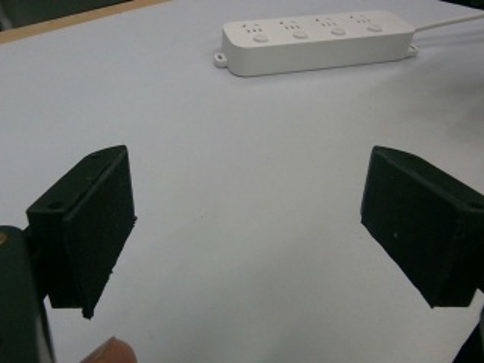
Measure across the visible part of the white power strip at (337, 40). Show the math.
Real size ≈ 19.8 cm
Opposite edges: (223, 50), (411, 35)
Size in the image = √((411 - 223)² + (50 - 35)²) = 189 px
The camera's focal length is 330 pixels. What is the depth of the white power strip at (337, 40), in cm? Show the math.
Depth = focal length × real size / size in the image = 330 × 19.8 / 189 = 34.6 cm
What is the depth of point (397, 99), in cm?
30.7
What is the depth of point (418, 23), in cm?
44.4
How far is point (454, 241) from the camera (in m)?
0.07
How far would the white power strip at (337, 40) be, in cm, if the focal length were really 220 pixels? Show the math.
Depth = focal length × real size / size in the image = 220 × 19.8 / 189 = 23.0 cm
